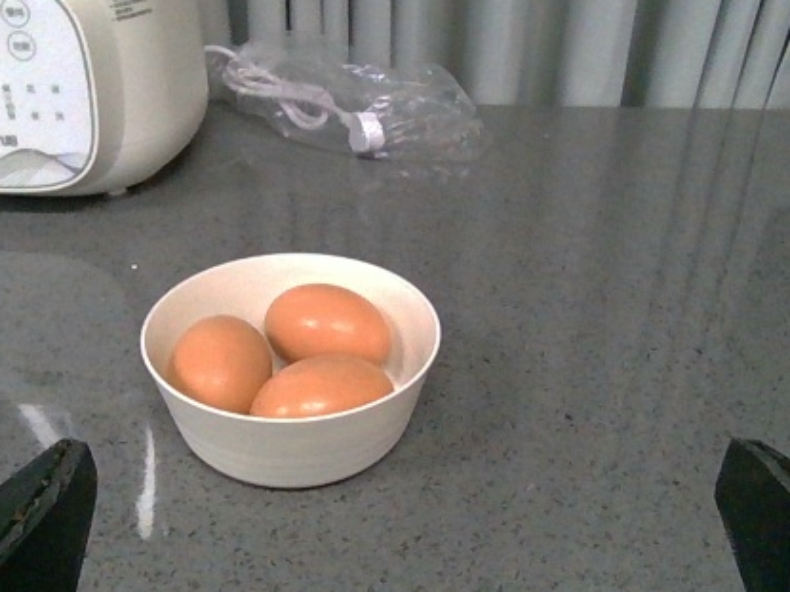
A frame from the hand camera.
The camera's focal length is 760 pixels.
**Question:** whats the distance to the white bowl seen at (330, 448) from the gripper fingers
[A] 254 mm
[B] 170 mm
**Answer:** B

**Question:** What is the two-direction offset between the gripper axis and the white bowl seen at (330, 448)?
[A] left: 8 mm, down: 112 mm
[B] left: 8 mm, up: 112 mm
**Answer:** A

